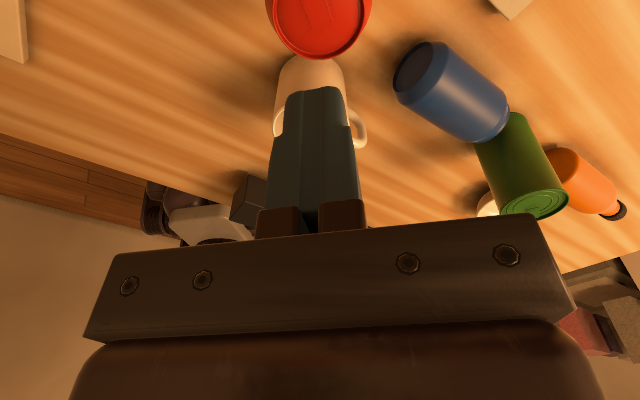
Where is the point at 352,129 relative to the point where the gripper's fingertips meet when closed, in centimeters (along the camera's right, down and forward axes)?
(4.1, -6.3, 28.9)

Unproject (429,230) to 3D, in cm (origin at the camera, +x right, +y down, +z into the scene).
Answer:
(2.2, 0.6, 6.5)

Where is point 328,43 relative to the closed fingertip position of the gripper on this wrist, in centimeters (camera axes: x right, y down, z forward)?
(0.4, -7.1, 7.6)

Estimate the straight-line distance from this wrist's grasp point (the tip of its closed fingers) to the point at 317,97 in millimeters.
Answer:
20

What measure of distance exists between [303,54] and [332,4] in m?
0.034

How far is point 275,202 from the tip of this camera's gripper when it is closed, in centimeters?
5.3

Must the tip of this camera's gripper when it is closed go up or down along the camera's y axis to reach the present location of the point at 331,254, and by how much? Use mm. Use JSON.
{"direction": "down", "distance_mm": 40}

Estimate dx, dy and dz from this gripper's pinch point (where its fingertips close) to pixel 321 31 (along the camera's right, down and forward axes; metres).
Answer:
(0.000, -0.075, 0.069)

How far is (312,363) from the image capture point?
55mm

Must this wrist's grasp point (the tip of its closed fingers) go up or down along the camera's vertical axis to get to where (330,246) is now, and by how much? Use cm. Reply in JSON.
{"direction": "down", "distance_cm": 3.8}

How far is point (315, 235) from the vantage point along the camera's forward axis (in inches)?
2.77

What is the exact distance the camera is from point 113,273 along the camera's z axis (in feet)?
0.246

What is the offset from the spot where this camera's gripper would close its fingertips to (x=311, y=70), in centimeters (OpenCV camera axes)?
(-0.9, -9.5, 18.0)

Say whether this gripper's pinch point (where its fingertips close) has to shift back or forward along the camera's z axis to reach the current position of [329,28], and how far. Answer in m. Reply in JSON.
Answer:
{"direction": "forward", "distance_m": 0.068}

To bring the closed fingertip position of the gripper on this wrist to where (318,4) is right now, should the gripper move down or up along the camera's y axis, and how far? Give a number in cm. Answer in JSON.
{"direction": "up", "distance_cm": 8.3}

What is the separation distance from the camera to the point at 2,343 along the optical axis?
4.931 ft

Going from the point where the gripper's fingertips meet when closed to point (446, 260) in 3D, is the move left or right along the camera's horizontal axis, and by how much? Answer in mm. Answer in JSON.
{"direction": "right", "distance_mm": 23}

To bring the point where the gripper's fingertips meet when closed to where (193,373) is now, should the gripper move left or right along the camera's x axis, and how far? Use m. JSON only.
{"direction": "left", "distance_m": 0.024}

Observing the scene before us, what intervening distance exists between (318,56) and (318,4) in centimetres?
3.2

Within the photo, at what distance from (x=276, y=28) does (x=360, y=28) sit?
1.99 inches
